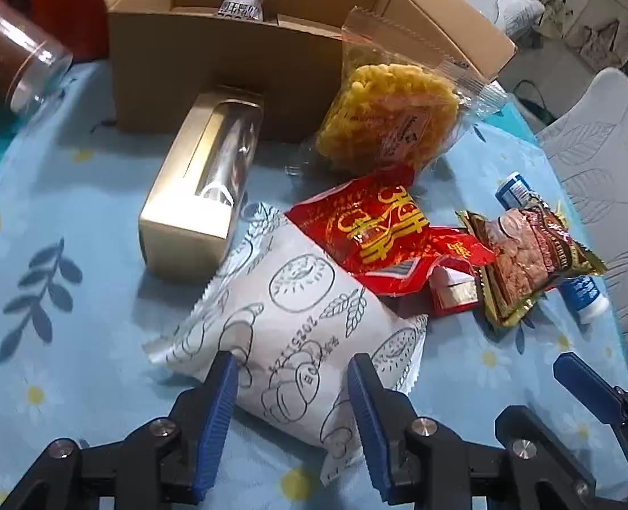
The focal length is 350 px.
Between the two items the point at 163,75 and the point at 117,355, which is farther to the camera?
the point at 163,75

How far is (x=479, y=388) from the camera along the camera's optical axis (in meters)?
0.176

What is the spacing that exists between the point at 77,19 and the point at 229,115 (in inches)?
7.43

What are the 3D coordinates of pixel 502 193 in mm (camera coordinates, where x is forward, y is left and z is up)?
(271, -167, 55)

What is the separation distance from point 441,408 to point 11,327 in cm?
22.1

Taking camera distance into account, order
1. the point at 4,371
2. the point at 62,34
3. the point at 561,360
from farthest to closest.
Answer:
the point at 62,34 → the point at 561,360 → the point at 4,371

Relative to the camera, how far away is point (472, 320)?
0.199 metres

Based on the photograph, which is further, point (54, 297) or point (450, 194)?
point (450, 194)

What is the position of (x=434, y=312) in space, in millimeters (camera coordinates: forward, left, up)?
(193, -71, -33)

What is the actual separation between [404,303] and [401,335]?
0.058 meters

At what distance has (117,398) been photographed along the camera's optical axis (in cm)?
11.9

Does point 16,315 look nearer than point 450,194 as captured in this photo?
Yes

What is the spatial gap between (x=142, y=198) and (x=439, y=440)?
17.7 cm

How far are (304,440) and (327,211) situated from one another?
10.9 cm

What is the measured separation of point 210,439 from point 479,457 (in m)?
0.068

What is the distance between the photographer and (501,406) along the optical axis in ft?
0.571

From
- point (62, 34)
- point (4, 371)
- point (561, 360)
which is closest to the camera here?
point (4, 371)

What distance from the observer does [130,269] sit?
0.492ft

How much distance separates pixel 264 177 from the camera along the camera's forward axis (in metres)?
0.203

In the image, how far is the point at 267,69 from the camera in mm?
168

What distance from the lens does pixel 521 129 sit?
1.311ft

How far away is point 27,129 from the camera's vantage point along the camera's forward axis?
16.7 cm

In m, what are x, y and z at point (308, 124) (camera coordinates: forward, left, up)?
(0.211, 0.003, 0.083)
